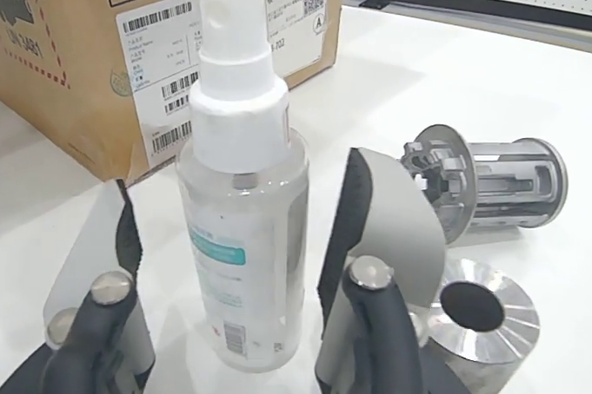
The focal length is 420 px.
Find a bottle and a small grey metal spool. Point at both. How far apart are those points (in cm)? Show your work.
Bottle: at (242, 163), depth ≈ 11.7 cm
Small grey metal spool: at (482, 316), depth ≈ 13.2 cm
Difference across the image ≈ 9.0 cm
Depth difference = 13.2 - 11.7 = 1.5 cm
Total distance = sqrt(difference across the image^2 + depth difference^2) = sqrt(9.0^2 + 1.5^2) = 9.1 cm
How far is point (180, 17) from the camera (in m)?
0.24
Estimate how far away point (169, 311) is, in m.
0.20
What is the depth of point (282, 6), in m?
0.30
